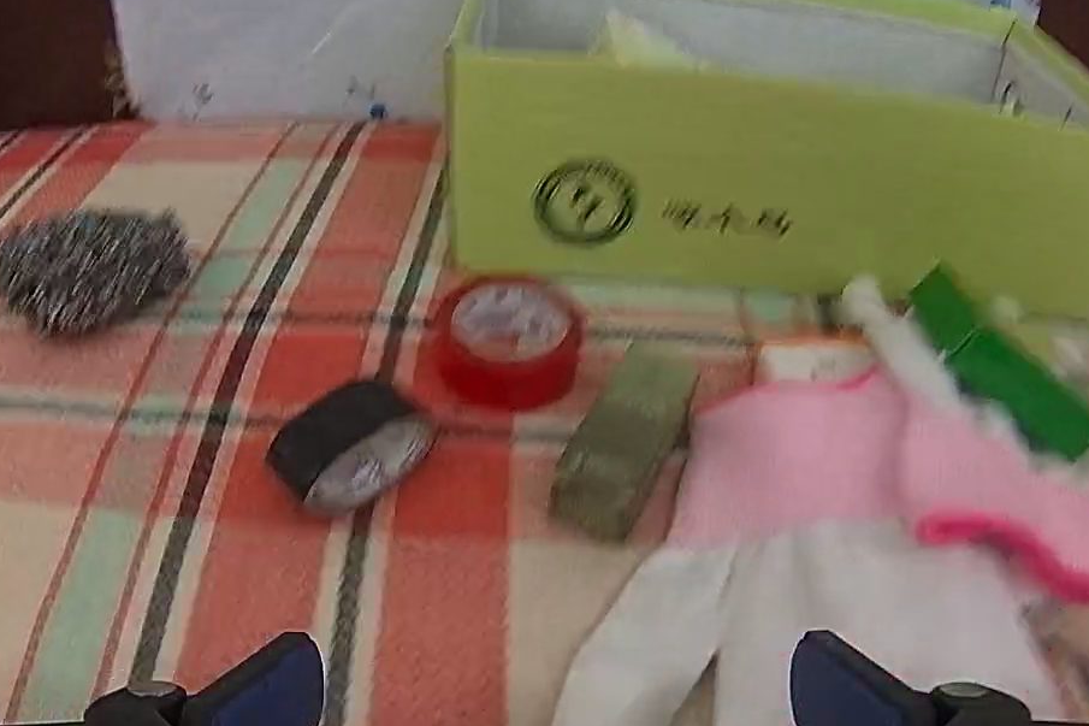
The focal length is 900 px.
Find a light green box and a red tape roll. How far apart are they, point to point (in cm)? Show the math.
Light green box: at (877, 130), depth ≈ 28.0 cm
Red tape roll: at (509, 336), depth ≈ 27.6 cm
Offset across the image ≈ 14.4 cm
Depth offset = 28.0 − 27.6 = 0.4 cm
Total distance = √(offset across the image² + depth offset²) = √(14.4² + 0.4²) = 14.4 cm
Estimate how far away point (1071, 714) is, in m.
0.207
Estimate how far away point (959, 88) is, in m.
0.416
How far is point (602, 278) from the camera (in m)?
0.327
